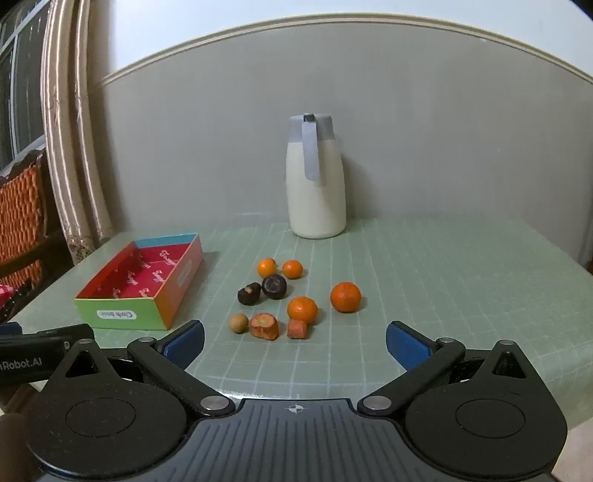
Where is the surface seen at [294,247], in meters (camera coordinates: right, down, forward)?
(0.001, -0.016, 0.593)

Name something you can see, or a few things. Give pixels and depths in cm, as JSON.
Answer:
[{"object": "empty cardboard box", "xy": [122, 313], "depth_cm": 35.3}, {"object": "small tan fruit", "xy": [238, 323], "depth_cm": 35.4}, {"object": "white thermos jug", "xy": [316, 178], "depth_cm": 50.9}]

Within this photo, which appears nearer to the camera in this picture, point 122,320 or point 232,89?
point 122,320

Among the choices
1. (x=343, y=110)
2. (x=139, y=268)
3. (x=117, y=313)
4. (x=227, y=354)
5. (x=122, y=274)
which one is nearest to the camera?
(x=227, y=354)

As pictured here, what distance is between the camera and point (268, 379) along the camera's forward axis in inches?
11.06

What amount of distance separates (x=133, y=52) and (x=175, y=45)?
186mm

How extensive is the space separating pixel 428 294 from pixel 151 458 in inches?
16.72

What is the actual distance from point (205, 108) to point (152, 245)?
0.406 m

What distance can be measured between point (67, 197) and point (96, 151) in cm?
19.1

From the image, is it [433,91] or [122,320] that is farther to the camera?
[433,91]

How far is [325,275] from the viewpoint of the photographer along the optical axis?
18.74 inches

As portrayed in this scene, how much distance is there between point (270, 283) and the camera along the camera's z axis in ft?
1.398

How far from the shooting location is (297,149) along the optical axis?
0.545 meters

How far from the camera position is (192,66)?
614 mm

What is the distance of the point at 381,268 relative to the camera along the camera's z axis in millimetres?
477

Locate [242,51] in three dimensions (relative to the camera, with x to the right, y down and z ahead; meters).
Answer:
(-0.136, -0.543, 0.584)

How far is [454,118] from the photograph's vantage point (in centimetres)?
57.5

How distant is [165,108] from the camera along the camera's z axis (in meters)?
0.676
